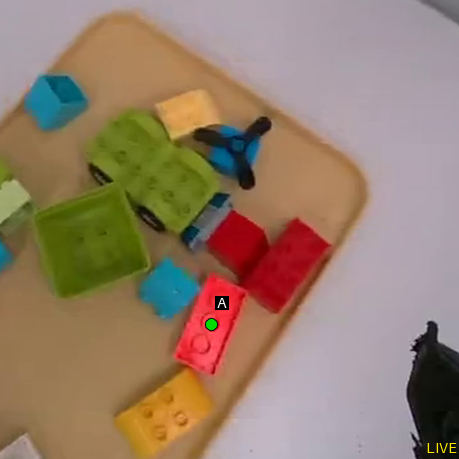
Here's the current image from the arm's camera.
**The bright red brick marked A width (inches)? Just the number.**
1.3

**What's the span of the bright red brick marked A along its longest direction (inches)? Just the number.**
2.5

